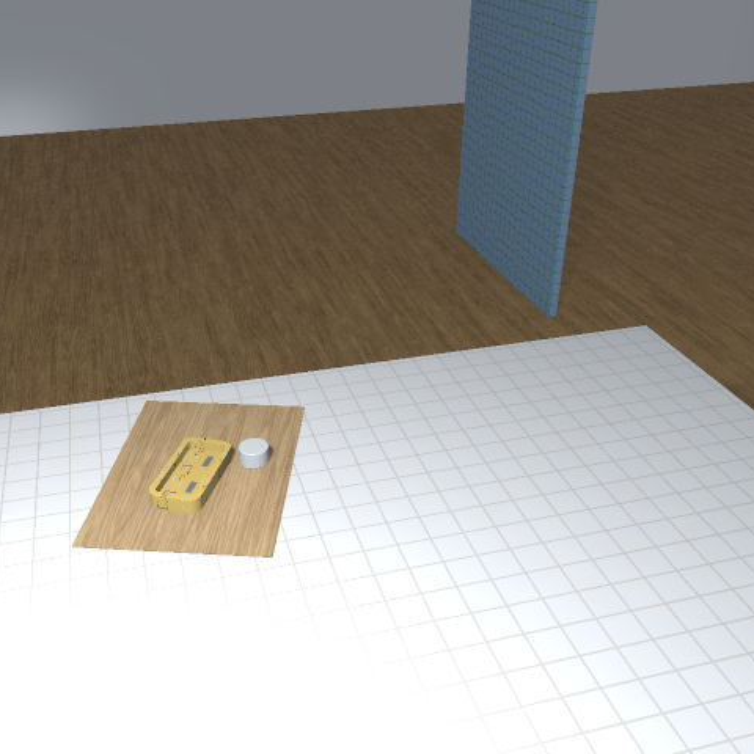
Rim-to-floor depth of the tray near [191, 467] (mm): 11
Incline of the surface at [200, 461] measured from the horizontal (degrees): 0
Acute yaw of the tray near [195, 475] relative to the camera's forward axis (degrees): 11
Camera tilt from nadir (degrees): 60
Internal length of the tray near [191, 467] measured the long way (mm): 104
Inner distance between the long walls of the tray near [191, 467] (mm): 47
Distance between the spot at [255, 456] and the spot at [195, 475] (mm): 73
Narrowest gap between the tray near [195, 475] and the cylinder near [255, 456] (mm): 10
